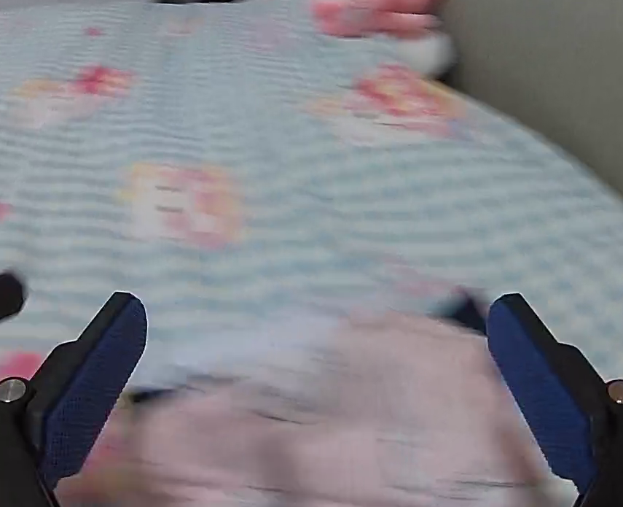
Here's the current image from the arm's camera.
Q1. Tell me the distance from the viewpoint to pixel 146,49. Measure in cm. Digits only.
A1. 73.5

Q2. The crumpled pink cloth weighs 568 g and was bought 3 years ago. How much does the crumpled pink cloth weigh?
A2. The crumpled pink cloth weighs 568 g.

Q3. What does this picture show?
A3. A blurry view from a gripper with two blue-padded fingers shows a crumpled pale pink cloth on bedding with a blue-and-white pattern and cartoon prints.

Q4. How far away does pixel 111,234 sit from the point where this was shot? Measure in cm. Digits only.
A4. 40.8

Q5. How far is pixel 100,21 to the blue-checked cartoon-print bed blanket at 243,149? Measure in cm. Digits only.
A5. 66.2

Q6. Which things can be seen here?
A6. Patterned bedding, crumpled pink cloth, pink object at the back, gripper fingers

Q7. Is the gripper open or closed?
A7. It is open.

